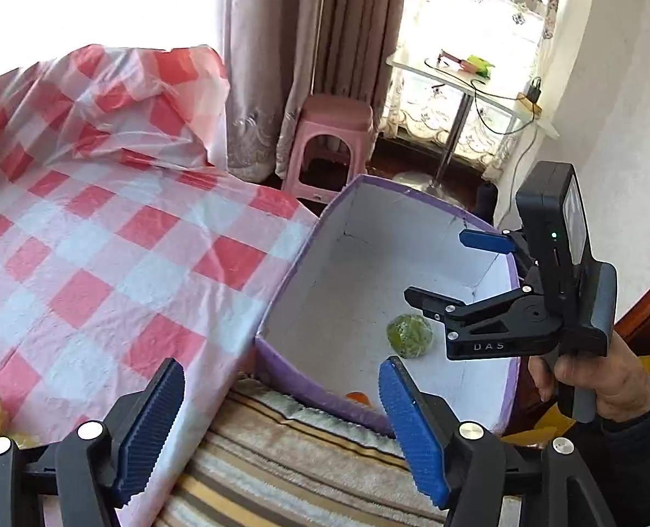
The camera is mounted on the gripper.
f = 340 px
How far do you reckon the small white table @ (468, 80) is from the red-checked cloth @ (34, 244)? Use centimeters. 140.5 centimeters
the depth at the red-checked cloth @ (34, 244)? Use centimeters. 29.0 centimeters
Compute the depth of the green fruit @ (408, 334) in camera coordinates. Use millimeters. 406 millimeters
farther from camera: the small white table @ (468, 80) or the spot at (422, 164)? The spot at (422, 164)
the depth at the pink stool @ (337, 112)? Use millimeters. 1190 millimeters
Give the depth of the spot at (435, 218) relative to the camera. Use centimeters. 48.3 centimeters
